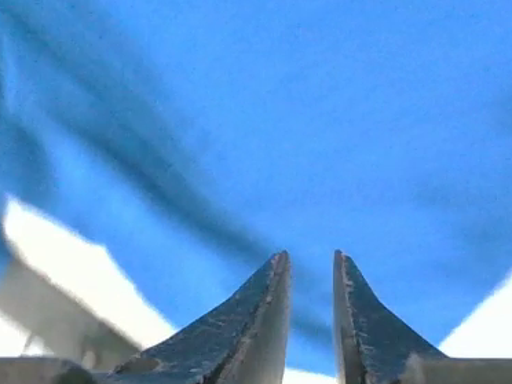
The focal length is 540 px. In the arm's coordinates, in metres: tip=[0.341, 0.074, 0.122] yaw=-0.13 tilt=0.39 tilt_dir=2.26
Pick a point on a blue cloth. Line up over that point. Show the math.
Blue cloth: at (218, 69)
Where the gripper would land: (392, 103)
Gap right in the picture ≈ -0.084 m
Gap up in the picture ≈ 0.006 m
Picture right, in the arm's axes = (cos(yaw), sin(yaw)) = (cos(-0.13), sin(-0.13)) = (0.992, -0.130)
Picture up, in the arm's axes = (-sin(yaw), cos(yaw)) = (0.130, 0.992)
Move = gap right * picture right + gap up * picture up = -0.084 * (0.992, -0.130) + 0.006 * (0.130, 0.992) = (-0.083, 0.017) m
New position = tip + move = (0.341, 0.074) + (-0.083, 0.017) = (0.258, 0.091) m
Length of the move = sqrt((-0.083)^2 + 0.017^2) = 0.085 m
Lined up before moving (within 0.02 m)? 0.085 >= 0.02, so no
